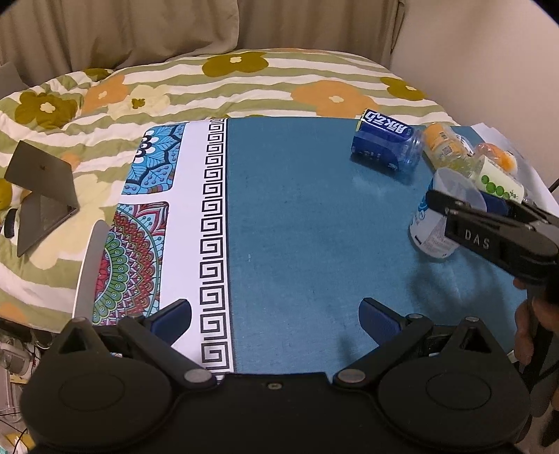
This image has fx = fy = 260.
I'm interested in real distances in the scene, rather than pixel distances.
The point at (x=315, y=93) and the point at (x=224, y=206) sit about 699 millimeters from each other.
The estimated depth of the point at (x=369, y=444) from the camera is 38 millimeters.
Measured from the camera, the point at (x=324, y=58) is 935 millimeters away.
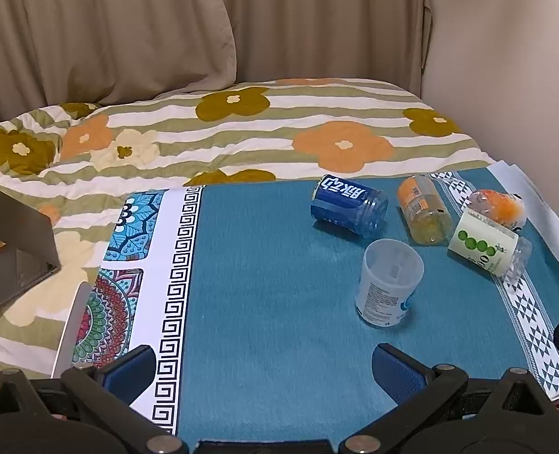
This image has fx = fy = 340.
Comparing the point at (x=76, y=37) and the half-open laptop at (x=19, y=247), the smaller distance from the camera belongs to the half-open laptop at (x=19, y=247).
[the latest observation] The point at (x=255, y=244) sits 433 millimeters from the camera.
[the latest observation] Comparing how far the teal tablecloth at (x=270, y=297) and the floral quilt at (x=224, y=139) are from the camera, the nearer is the teal tablecloth.
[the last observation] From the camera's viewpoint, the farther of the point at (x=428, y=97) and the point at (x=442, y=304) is the point at (x=428, y=97).
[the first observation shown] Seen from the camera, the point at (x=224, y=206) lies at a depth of 270 millimeters.
